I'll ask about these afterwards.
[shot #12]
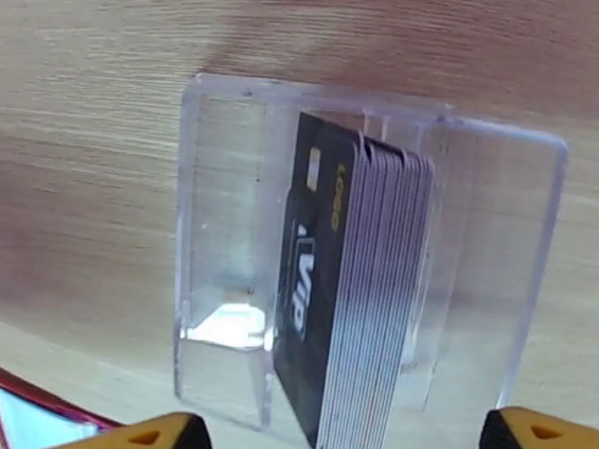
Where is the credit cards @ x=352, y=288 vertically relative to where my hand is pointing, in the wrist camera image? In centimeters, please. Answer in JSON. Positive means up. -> {"up_cm": 1.0}
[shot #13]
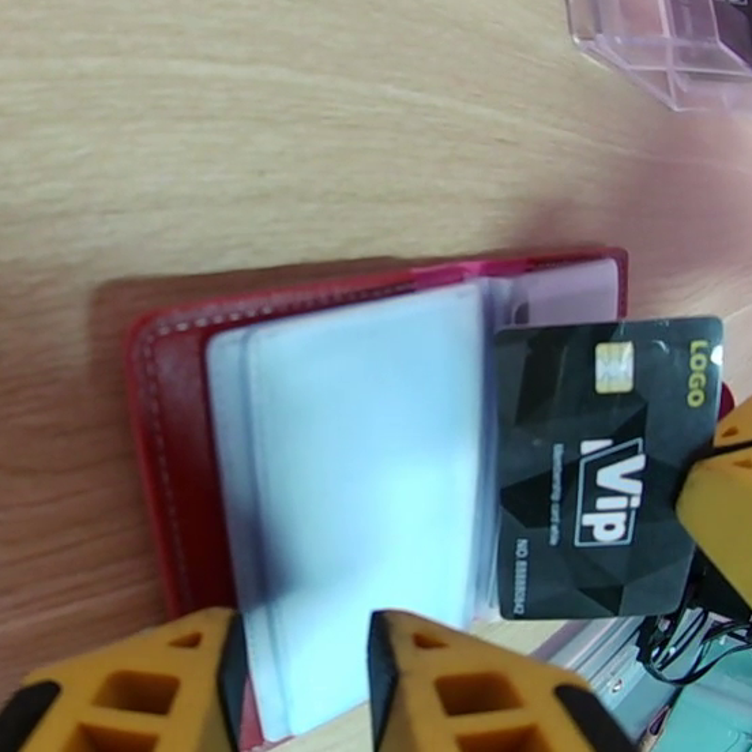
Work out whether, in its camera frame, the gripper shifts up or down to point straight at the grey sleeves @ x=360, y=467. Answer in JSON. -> {"result": "up"}
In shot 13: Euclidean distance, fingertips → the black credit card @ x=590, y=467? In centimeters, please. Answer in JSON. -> {"result_cm": 7.4}
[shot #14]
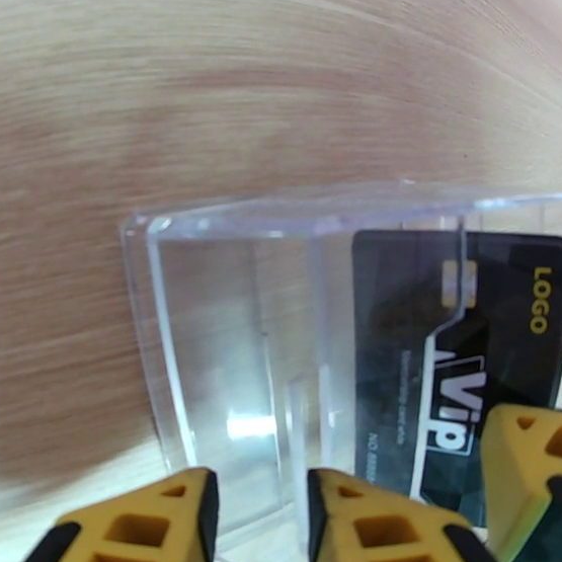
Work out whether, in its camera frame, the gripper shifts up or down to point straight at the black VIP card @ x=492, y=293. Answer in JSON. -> {"result": "up"}
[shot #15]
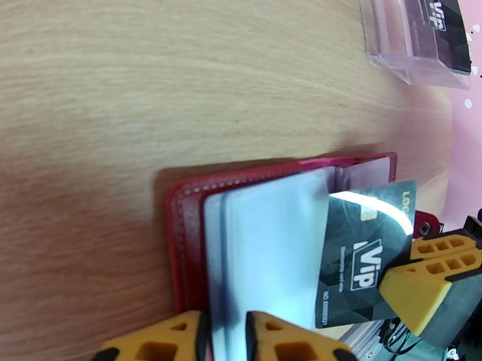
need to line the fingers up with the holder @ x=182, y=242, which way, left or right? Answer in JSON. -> {"result": "left"}
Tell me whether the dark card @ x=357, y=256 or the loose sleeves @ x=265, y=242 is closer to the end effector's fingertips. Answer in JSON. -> {"result": "loose sleeves"}
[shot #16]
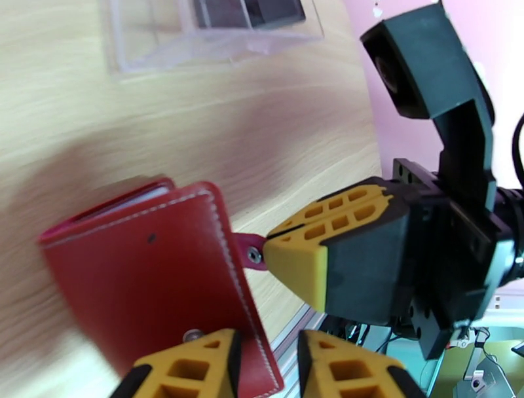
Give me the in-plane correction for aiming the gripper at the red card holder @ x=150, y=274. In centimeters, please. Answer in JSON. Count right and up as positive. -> {"right_cm": -3.9, "up_cm": 2.6}
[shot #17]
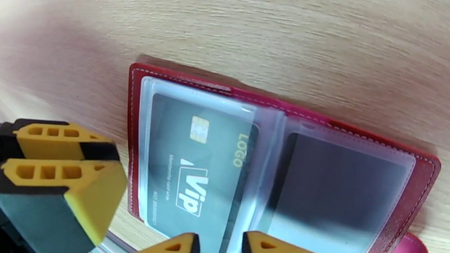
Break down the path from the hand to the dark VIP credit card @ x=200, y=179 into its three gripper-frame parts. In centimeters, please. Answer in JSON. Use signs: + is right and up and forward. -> {"right_cm": -1.1, "up_cm": 0.2, "forward_cm": 3.5}
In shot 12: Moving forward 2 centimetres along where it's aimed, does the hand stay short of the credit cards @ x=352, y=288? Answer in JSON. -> {"result": true}
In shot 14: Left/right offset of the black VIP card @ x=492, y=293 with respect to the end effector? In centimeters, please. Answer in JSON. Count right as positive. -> {"right_cm": 5.3}
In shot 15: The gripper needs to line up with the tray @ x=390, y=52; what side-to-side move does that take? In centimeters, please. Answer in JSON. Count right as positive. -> {"right_cm": 12.0}
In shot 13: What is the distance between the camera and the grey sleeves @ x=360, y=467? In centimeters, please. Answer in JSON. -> {"result_cm": 10.6}
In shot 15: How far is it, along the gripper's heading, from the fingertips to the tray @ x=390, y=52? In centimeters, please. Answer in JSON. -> {"result_cm": 11.9}
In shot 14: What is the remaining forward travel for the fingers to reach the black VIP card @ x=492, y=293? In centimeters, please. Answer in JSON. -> {"result_cm": 1.7}
